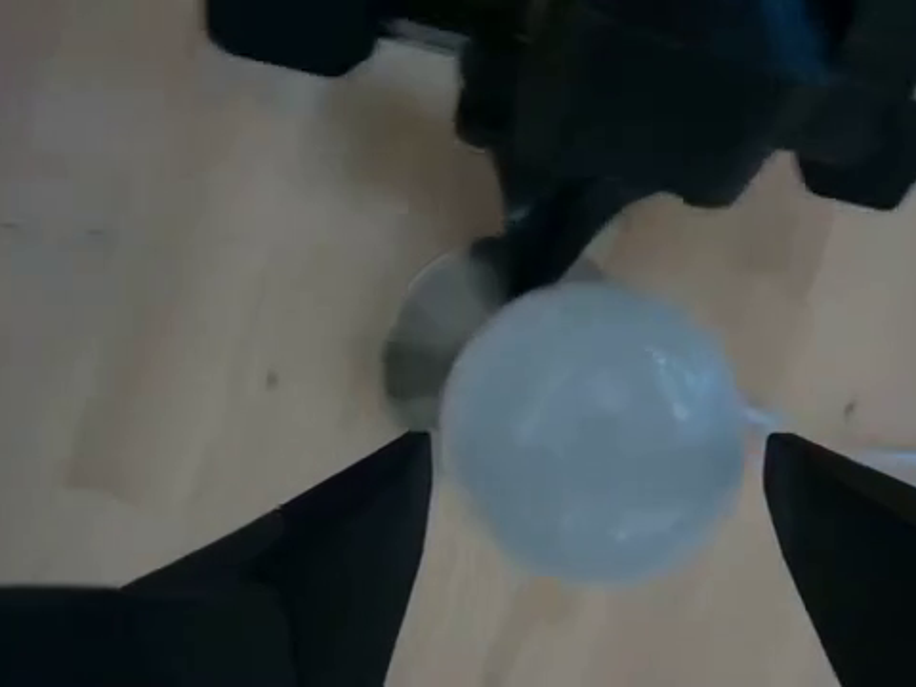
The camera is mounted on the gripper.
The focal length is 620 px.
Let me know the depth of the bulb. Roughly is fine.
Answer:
I'd estimate 0.12 m.
